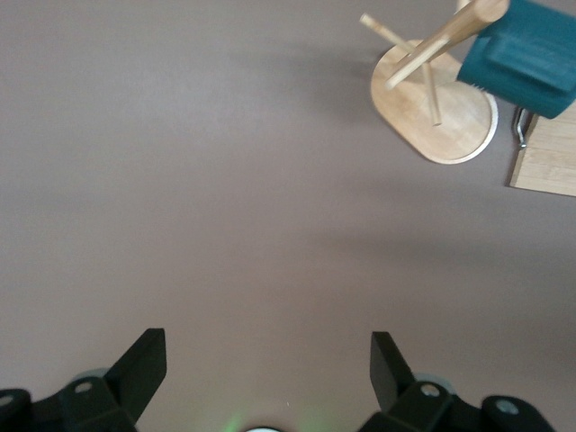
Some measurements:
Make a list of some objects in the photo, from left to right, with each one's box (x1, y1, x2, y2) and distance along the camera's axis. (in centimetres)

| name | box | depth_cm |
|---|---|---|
| wooden board | [371, 47, 498, 164] | 54.8 |
| wooden board | [510, 103, 576, 196] | 55.4 |

